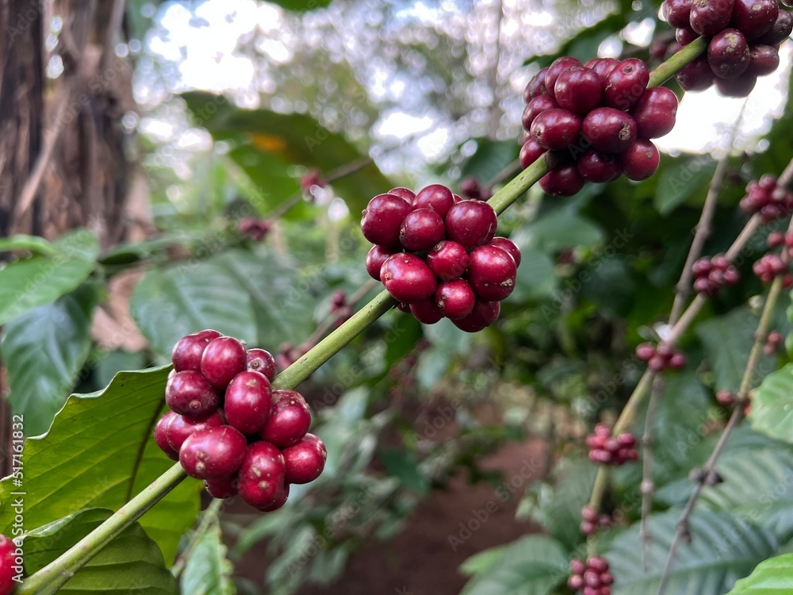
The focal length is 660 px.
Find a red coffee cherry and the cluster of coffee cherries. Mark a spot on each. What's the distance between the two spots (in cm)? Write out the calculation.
Red coffee cherry: at (261, 474), depth ≈ 13.4 cm
Cluster of coffee cherries: at (236, 422), depth ≈ 13.6 cm
Offset across the image ≈ 1.2 cm
Depth offset = 13.6 − 13.4 = 0.2 cm
Total distance = √(offset across the image² + depth offset²) = √(1.2² + 0.2²) = 1.2 cm
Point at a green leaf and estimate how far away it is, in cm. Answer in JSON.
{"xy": [285, 151], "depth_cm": 44.5}
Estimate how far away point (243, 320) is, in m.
0.28
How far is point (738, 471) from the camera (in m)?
0.28
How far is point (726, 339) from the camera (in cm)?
30.3
